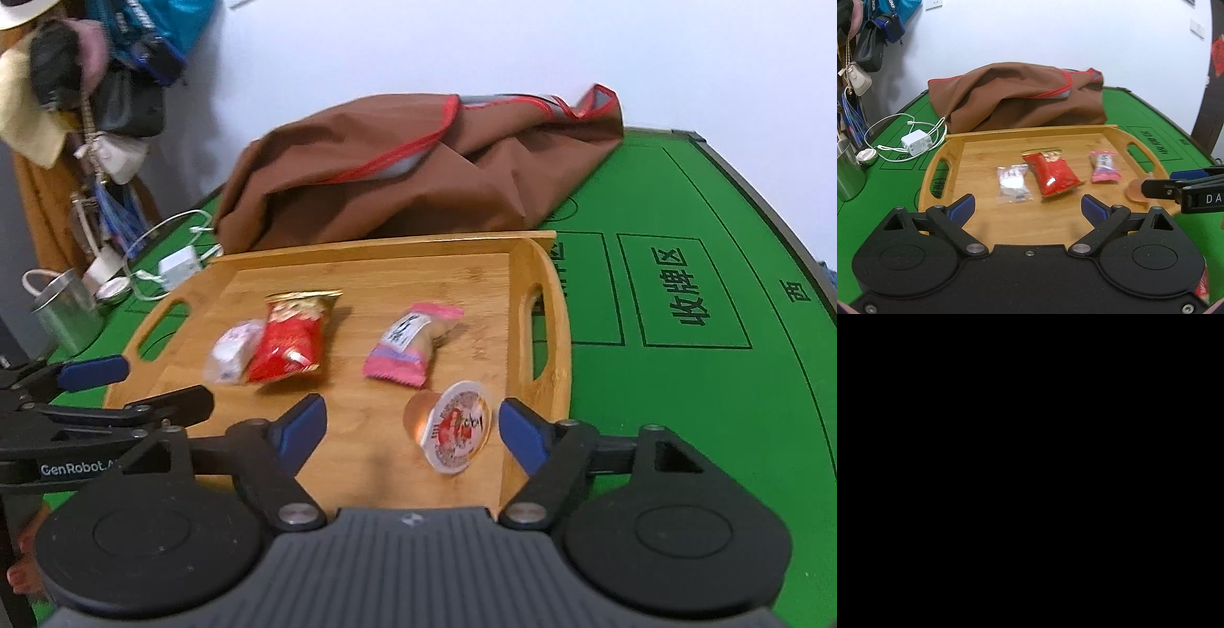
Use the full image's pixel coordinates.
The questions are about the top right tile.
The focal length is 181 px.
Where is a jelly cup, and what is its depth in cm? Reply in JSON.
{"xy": [1136, 190], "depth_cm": 21.5}
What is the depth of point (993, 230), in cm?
19.6
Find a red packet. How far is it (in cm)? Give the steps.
Pixel: (1053, 175)
Endpoints: (1036, 177), (1065, 161)
Apparent size = √((1065 - 1036)² + (177 - 161)²) = 33 px
Actual size ≈ 4.6 cm
Distance from the camera = focal length · actual size / apparent size = 181 · 4.6 / 33 = 25.2 cm
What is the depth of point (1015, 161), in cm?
30.1
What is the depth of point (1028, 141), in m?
0.354
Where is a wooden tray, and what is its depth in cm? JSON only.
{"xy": [1060, 227], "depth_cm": 20.1}
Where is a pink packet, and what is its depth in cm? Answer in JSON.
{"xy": [1104, 166], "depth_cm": 25.9}
